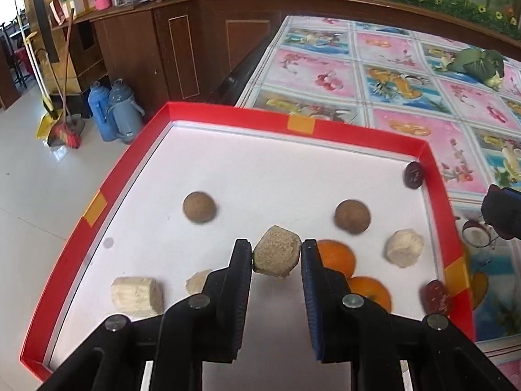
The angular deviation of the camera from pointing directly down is 40°.
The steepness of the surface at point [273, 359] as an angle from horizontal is 2°.
